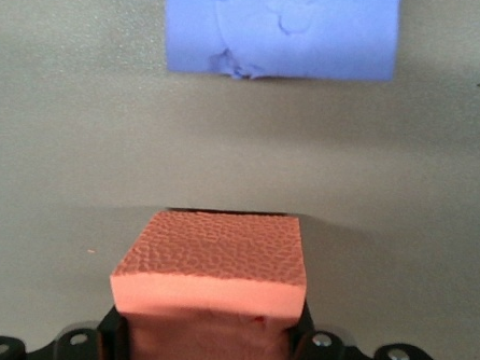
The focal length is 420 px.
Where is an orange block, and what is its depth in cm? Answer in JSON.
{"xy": [208, 286], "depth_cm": 12.7}
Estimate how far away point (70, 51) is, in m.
0.175
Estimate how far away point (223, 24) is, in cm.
11.1
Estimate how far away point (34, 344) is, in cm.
21.0
